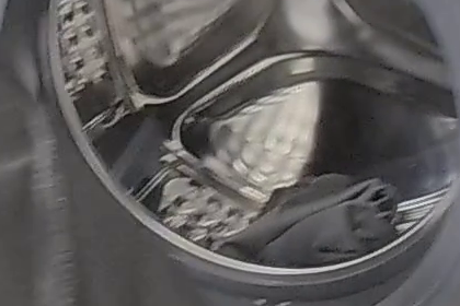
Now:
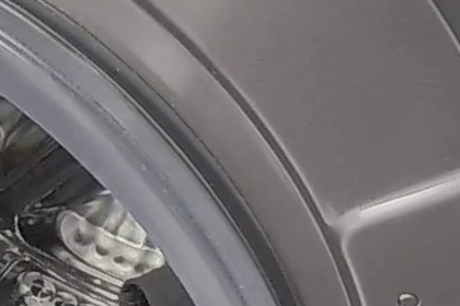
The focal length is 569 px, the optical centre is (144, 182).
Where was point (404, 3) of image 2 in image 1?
out of view
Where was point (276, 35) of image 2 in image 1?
out of view
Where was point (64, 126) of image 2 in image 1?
out of view
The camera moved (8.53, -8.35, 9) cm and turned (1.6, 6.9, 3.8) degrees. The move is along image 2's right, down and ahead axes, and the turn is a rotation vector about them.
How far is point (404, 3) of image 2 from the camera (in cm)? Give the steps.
Same point in image 1: out of view, so can't triangulate
Estimated depth ≈ 9.4 cm
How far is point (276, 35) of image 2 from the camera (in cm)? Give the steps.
Same point in image 1: out of view, so can't triangulate
Estimated depth ≈ 10.9 cm
